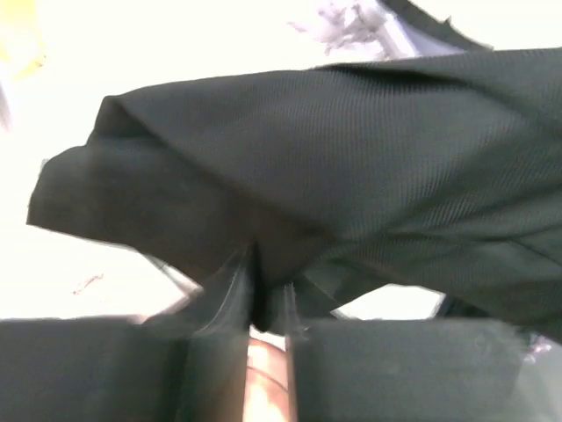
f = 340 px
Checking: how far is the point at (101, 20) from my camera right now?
368 millimetres
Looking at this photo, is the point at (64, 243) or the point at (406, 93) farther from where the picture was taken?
the point at (64, 243)
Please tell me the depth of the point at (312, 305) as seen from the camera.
85 millimetres
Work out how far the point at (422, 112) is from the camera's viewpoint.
106 millimetres
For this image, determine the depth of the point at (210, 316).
79 millimetres
